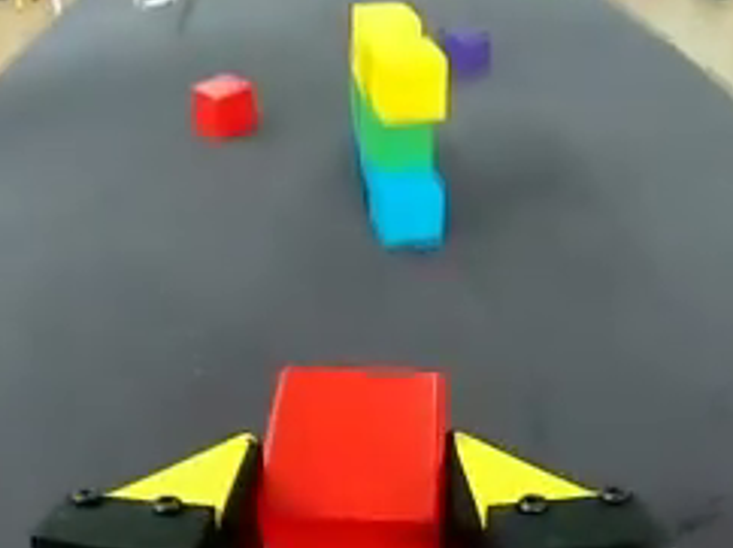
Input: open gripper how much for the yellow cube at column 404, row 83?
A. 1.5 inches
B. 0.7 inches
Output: A.
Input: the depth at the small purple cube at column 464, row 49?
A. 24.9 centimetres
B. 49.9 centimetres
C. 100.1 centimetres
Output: B.
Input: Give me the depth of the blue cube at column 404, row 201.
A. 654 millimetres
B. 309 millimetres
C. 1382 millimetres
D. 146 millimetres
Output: B.
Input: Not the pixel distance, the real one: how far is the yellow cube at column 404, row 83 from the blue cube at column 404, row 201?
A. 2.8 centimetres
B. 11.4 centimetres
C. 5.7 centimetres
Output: C.
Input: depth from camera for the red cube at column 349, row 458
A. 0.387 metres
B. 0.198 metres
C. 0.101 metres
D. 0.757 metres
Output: C.
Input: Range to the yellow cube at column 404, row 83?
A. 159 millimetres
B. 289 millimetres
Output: B.
